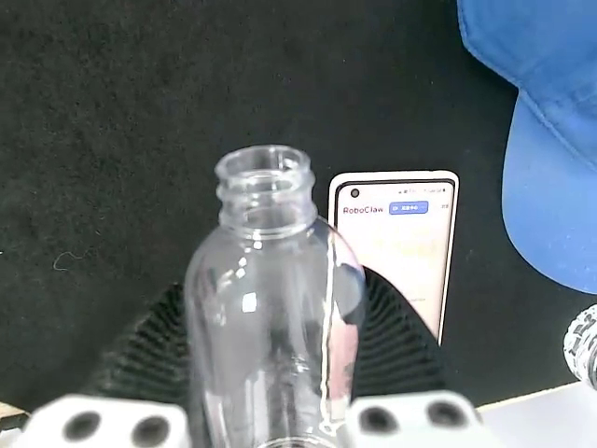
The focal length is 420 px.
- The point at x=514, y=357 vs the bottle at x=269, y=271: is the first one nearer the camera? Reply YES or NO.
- NO
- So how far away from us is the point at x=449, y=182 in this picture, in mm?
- Estimated at 228 mm.
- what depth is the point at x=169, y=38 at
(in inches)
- Looks like 8 in.
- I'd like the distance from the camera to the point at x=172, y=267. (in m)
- Estimated at 0.23 m.
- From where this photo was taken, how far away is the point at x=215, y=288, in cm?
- Estimated at 11 cm.
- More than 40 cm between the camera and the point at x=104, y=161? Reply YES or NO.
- NO
